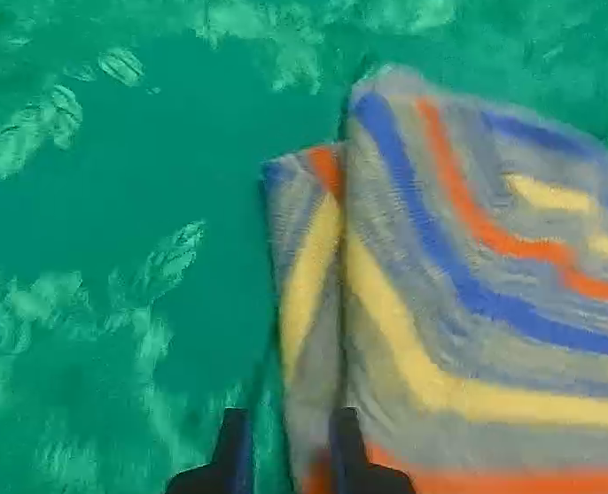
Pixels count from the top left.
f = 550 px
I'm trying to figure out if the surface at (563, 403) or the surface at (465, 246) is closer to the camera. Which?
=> surface at (563, 403)
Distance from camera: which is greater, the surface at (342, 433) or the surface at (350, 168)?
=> surface at (350, 168)
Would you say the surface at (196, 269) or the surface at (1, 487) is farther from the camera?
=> surface at (196, 269)
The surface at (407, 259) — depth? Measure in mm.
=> 164
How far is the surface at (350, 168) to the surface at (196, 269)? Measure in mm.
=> 64
